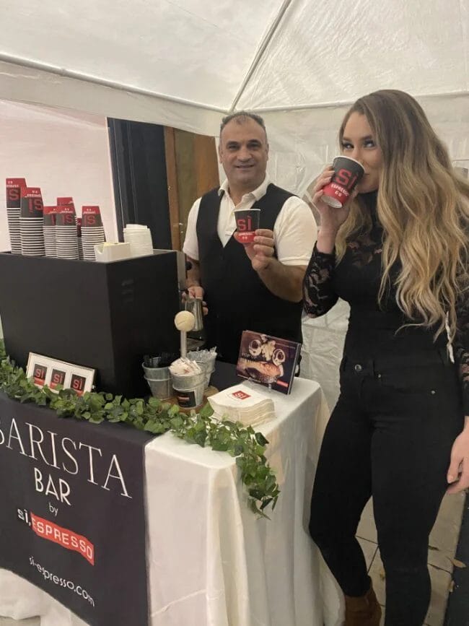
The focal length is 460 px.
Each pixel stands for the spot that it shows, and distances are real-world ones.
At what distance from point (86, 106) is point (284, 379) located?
1.40 meters

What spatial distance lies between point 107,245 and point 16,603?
134 centimetres

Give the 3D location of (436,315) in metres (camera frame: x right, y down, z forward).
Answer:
(0.47, 0.01, 1.07)

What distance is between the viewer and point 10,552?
58.0 inches

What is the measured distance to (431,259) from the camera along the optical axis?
1062 mm

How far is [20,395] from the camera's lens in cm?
130

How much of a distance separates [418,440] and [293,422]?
0.32 meters

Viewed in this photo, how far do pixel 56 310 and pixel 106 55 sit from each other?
1.14 metres

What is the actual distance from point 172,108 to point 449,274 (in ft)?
5.72

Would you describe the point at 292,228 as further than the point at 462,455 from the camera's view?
Yes

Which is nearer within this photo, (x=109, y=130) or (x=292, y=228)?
(x=292, y=228)

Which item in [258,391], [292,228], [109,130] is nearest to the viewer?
[258,391]

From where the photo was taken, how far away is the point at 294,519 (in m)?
1.31

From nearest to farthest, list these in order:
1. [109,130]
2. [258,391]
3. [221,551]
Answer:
[221,551] < [258,391] < [109,130]

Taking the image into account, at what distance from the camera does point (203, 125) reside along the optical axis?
98.8 inches

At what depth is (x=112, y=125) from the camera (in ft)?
9.31

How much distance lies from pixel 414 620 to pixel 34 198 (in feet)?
5.14

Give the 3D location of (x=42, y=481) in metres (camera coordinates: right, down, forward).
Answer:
(-0.56, 0.49, 1.32)

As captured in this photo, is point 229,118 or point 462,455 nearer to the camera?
point 462,455

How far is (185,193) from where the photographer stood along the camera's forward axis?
10.5 feet

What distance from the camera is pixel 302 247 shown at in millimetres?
1699

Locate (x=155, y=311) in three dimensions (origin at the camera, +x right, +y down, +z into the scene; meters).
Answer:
(-0.24, 0.00, 1.36)

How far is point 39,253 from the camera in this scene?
1.35 metres
